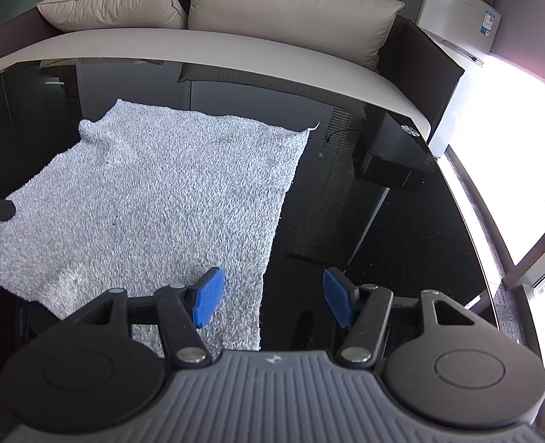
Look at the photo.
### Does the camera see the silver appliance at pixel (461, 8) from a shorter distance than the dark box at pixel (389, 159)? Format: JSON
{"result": false}

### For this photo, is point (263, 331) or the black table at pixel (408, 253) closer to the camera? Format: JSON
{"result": "point (263, 331)"}

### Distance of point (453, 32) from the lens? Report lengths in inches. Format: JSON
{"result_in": 35.1}

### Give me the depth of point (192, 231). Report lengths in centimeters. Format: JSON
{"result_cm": 21.3}

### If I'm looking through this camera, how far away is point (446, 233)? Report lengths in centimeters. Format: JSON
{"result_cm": 26.7}

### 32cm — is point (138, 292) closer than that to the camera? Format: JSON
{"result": true}

